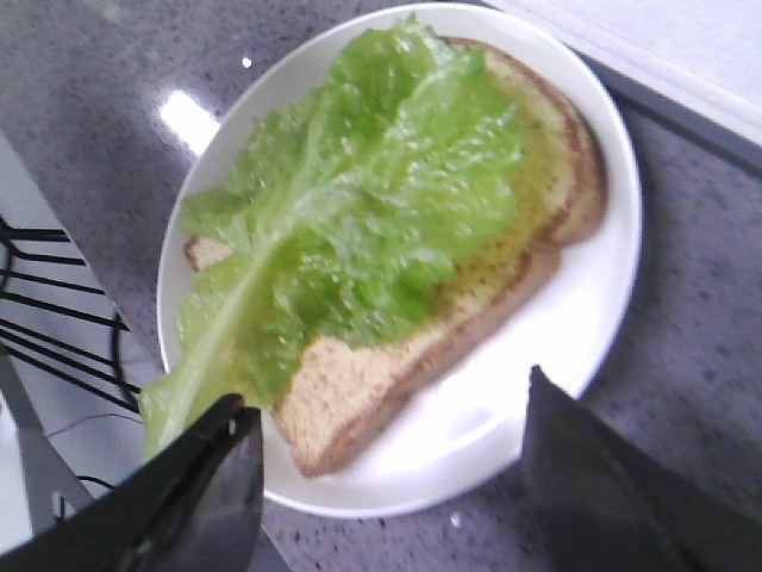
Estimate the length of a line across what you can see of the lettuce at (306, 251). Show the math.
Real size ≈ 14.6 cm
Opposite edges: (140, 397), (496, 86)
Size in pixels = √((496 − 140)² + (397 − 86)²) = 473 px
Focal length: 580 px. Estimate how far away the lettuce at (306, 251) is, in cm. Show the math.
Depth = focal length × real size ÷ size in pixels = 580 × 14.6 ÷ 473 = 17.9 cm
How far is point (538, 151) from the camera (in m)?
0.178
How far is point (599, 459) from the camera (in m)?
0.083
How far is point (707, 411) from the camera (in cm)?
16.4
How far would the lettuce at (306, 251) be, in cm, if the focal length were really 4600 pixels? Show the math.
Depth = focal length × real size ÷ size in pixels = 4600 × 14.6 ÷ 473 = 142.0 cm
